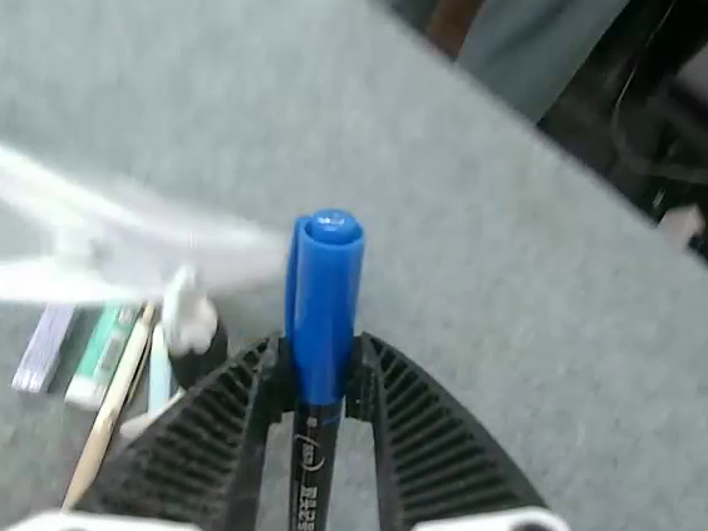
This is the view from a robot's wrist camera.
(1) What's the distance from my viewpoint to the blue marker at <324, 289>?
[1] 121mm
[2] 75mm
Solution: [1] 121mm
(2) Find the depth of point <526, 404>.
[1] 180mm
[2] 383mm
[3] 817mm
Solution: [2] 383mm
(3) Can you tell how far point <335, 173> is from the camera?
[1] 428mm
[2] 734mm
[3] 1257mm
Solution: [1] 428mm
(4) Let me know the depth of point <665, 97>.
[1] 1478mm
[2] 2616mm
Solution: [1] 1478mm
